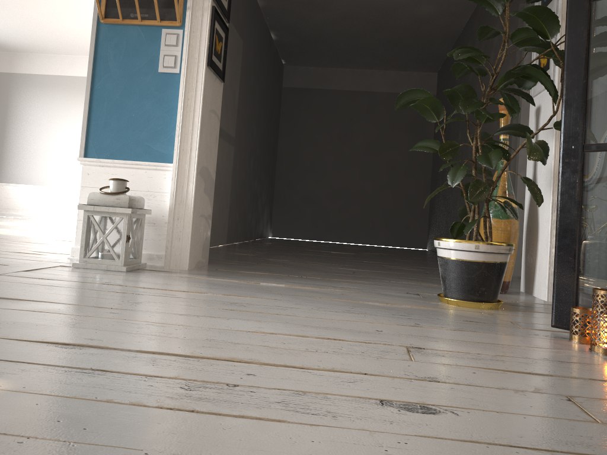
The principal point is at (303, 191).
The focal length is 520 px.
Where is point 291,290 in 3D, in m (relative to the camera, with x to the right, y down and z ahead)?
(-0.05, 0.46, 2.46)

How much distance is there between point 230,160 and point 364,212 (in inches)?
147

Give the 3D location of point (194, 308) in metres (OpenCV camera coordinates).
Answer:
(-0.37, 0.40, 1.78)

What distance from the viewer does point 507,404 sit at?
40.2 inches

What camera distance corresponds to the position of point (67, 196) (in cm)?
935

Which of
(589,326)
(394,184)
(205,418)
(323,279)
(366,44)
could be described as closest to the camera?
(205,418)

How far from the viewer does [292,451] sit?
743 mm

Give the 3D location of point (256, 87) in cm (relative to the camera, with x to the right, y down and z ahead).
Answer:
(-61, -136, 681)

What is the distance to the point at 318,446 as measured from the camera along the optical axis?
0.77 metres

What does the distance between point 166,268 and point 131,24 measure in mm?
1447

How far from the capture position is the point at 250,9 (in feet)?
20.1

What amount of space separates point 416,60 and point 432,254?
3.16 metres

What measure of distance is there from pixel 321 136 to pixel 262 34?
98.4 inches

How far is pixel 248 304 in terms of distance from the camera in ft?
6.45

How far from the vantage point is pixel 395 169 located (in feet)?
29.1

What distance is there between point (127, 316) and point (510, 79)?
190 cm

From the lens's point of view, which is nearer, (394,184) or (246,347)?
(246,347)

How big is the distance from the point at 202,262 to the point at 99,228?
0.73m

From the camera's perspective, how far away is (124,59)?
309 centimetres

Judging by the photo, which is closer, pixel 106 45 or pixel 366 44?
pixel 106 45

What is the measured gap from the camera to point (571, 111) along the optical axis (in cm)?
191

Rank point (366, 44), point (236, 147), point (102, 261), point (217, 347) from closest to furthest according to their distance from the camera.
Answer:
point (217, 347) → point (102, 261) → point (236, 147) → point (366, 44)

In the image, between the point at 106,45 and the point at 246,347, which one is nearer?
the point at 246,347
